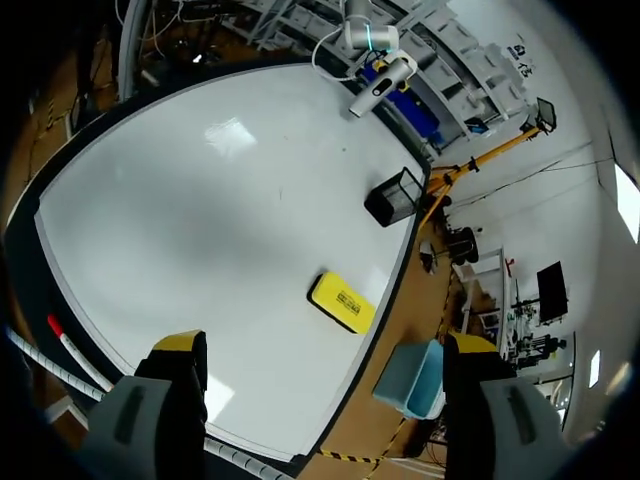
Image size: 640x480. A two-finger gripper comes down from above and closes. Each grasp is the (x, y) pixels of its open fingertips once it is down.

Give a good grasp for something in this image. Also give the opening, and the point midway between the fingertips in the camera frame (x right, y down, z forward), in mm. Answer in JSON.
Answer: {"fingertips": [[316, 320], [354, 287]], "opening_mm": 88, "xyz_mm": [18, 89, 312]}

